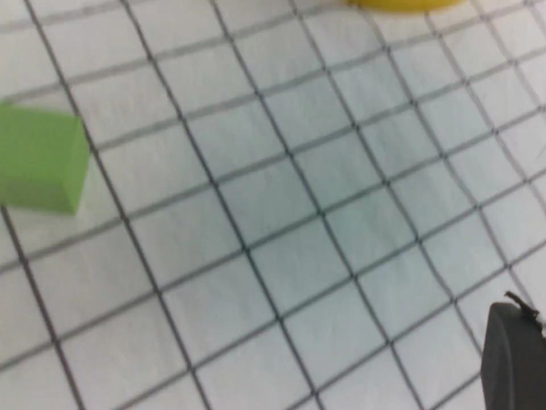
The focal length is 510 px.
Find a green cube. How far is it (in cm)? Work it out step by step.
Pixel: (34, 158)
Edges: (25, 207), (42, 111)
Apparent span = √((42 - 25)² + (207 - 111)²) = 97 px
Actual span ≈ 4.7 cm
Distance from the camera = focal length × actual span / apparent span = 510 × 4.7 / 97 = 24.7 cm
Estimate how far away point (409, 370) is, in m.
0.276
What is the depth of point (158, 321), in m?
0.251
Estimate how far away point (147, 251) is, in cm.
26.1
